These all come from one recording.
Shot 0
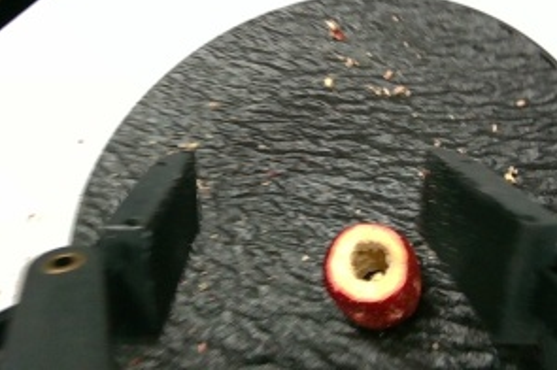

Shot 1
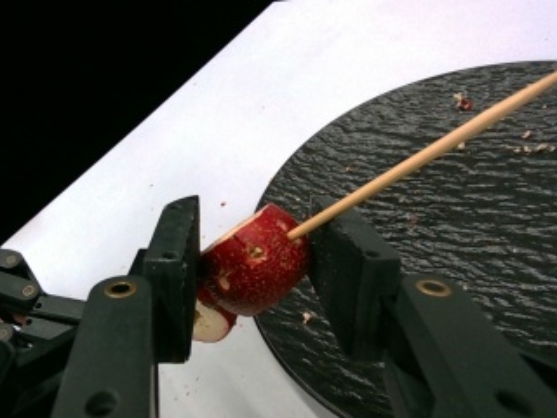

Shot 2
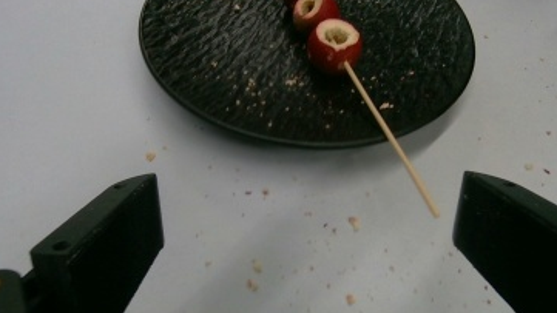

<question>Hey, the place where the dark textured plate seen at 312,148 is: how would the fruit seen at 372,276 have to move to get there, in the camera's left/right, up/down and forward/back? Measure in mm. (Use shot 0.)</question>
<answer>Left by 14 millimeters; up by 39 millimeters; forward by 56 millimeters.</answer>
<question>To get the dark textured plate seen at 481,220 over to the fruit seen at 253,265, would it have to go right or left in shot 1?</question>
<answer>Left.</answer>
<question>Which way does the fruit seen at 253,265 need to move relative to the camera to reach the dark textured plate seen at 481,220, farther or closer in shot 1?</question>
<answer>Farther.</answer>
